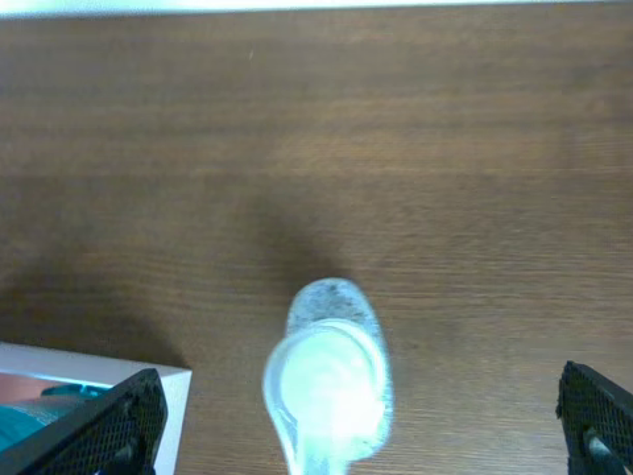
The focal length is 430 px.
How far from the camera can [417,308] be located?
0.293 m

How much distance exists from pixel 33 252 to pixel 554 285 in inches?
15.18

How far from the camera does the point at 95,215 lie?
1.122ft

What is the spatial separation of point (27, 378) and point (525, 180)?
328 mm

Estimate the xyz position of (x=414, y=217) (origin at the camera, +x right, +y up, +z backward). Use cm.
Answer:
(7.2, 1.5, -30.7)

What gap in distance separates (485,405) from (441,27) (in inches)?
11.36

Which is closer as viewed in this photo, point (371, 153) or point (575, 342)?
point (575, 342)

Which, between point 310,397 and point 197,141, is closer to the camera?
point 310,397

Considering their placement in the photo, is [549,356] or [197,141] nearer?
[549,356]

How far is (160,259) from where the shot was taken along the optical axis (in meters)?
0.326

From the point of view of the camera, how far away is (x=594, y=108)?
1.004ft

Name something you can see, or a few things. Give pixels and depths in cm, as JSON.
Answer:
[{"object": "bottle", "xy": [329, 376], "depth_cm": 12.9}]

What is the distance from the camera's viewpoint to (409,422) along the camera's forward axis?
0.909 ft

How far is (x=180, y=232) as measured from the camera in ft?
1.080

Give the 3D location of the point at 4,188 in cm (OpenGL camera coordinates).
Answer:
(-24.9, 4.0, -35.9)

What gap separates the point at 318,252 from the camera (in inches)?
12.24

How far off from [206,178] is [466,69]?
220 millimetres

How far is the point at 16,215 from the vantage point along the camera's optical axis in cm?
35.2
